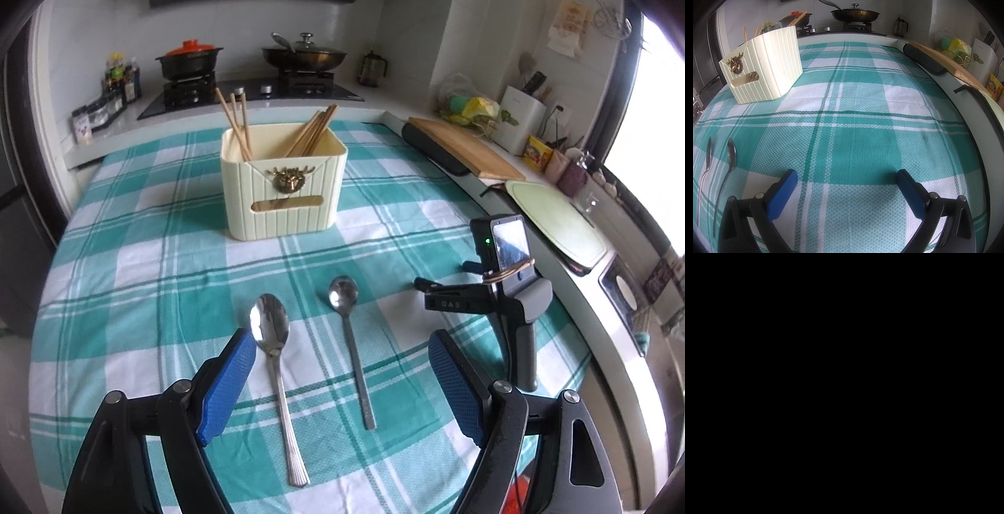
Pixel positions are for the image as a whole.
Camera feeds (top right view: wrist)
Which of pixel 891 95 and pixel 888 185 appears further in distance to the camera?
pixel 891 95

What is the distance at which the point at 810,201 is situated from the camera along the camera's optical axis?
0.10 metres

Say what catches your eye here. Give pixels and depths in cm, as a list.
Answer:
- holder [765, 72]: 14.0 cm

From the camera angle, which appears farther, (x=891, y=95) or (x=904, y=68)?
(x=904, y=68)

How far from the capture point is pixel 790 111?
16.5 cm

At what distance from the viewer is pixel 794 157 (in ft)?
0.40

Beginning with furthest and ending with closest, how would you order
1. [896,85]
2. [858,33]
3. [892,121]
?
1. [858,33]
2. [896,85]
3. [892,121]

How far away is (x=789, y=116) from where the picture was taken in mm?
159

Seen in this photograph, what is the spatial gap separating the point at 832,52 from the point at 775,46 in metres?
0.28

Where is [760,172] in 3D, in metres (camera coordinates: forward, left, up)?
(0.109, 0.101, -0.044)

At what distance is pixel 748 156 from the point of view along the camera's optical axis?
0.12m

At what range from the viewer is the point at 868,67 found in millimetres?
261

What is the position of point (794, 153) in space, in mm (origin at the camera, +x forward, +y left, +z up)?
(125, 59, -22)

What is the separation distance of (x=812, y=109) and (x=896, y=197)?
0.15m

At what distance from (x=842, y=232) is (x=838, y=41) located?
2.120 feet

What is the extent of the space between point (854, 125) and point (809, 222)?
119 millimetres

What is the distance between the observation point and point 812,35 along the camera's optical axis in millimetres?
439

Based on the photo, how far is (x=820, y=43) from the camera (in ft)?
1.46
